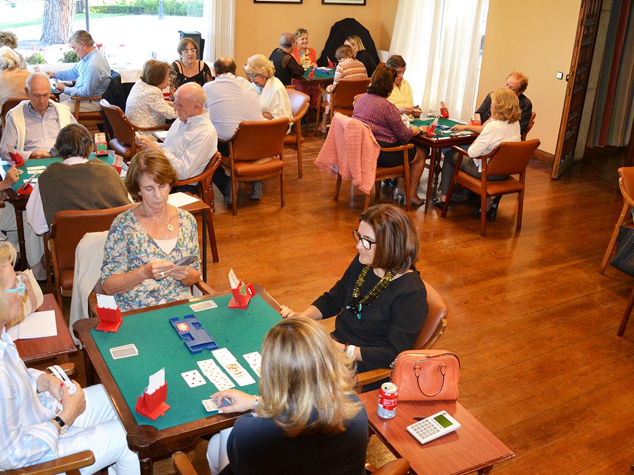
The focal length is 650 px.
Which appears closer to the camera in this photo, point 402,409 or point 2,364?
point 2,364

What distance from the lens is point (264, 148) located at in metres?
5.84

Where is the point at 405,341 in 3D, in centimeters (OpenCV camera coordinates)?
(37, 43, 269)

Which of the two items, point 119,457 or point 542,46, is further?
point 542,46

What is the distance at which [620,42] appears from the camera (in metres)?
8.19

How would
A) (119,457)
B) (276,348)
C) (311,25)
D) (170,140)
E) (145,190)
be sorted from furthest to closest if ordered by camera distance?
1. (311,25)
2. (170,140)
3. (145,190)
4. (119,457)
5. (276,348)

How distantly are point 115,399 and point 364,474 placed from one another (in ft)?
2.94

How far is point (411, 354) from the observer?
2.49 meters

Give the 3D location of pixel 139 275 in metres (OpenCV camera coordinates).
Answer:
(-0.82, 0.18, 2.99)

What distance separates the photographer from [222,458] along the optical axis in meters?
2.41

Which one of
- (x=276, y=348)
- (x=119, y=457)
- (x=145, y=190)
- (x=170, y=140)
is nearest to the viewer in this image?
(x=276, y=348)

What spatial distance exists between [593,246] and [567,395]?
7.84ft

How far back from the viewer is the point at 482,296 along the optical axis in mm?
4779

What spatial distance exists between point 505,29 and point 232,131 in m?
4.32

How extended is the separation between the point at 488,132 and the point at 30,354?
4198 mm

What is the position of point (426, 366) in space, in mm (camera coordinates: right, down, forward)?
(418, 495, 2490)

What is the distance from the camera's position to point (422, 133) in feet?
20.0

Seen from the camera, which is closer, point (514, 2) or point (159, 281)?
point (159, 281)

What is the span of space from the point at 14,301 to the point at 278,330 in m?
0.88

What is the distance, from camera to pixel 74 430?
233 centimetres

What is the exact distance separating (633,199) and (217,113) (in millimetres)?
3534

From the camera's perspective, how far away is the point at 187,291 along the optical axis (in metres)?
3.25

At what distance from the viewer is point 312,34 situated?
10.0 metres
